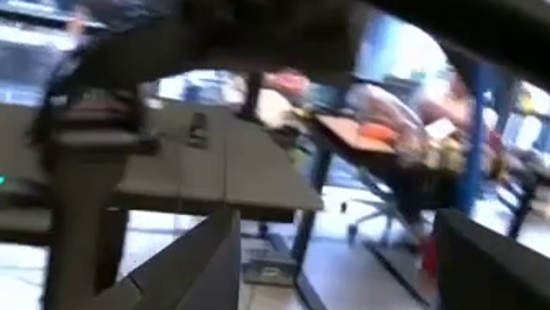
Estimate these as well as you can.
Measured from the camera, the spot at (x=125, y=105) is four hundred eighty-four millimetres away.
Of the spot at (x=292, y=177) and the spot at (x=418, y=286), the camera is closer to the spot at (x=292, y=177).
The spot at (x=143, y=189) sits eight hundred sixty-one millimetres from the camera.
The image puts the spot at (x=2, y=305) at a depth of two thousand four millimetres.
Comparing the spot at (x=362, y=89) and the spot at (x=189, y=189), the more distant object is the spot at (x=362, y=89).
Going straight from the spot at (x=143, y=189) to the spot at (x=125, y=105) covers three hundred ninety-seven millimetres.
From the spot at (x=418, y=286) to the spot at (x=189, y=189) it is two thousand three hundred twenty millimetres.
